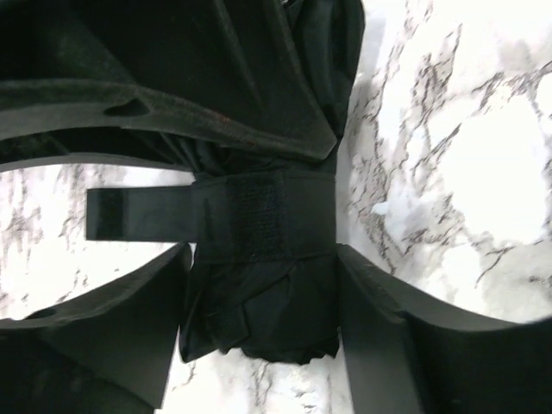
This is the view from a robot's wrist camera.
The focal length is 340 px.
the point at x=244, y=159 camera distance - 11.7 cm.
the point at x=448, y=82 camera distance - 14.5 cm.
the folded umbrella at pixel x=267, y=319 camera distance - 11.6 cm.
the fastening strap at pixel x=250, y=214 camera distance - 11.6 cm.
the point at x=320, y=325 camera distance - 12.2 cm.
the point at x=387, y=86 camera distance - 15.3 cm.
